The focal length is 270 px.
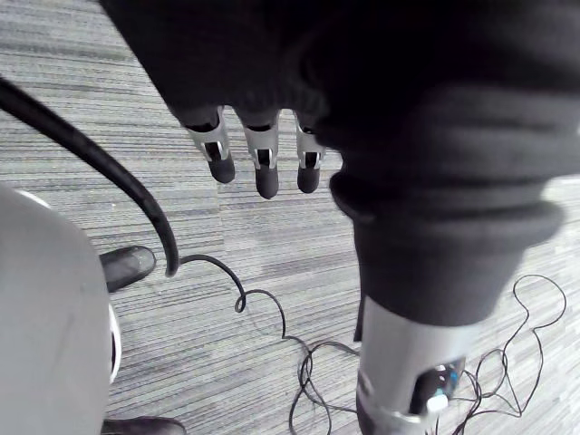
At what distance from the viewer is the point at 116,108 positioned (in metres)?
0.564

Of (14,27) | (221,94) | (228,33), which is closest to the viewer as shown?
(228,33)

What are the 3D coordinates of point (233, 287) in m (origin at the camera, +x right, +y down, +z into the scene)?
(-0.147, 0.137, 0.626)

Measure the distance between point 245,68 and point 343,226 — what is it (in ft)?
2.317

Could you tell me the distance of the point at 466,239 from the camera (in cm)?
6.0

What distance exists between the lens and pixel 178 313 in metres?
0.578

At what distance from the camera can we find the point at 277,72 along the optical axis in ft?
0.230

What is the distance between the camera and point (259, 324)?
2.108 ft

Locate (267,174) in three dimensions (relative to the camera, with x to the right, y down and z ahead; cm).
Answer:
(-2.0, -3.6, 18.6)

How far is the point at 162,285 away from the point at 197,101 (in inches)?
22.14

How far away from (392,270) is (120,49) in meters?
0.749

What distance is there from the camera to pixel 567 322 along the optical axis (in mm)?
1250

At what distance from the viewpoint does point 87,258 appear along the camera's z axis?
5.79 inches

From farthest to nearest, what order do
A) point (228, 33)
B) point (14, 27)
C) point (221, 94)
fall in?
point (14, 27), point (221, 94), point (228, 33)

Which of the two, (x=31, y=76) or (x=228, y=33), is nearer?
(x=228, y=33)

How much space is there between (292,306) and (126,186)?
591 millimetres

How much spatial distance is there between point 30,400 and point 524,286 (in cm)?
144.3

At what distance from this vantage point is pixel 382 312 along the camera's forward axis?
0.265 ft

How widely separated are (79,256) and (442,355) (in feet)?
0.553

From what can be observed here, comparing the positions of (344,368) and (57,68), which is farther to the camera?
(344,368)

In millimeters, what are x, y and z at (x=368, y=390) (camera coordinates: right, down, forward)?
(25, 58, 99)

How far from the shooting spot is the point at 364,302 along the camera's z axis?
0.087m

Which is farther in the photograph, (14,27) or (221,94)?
(14,27)
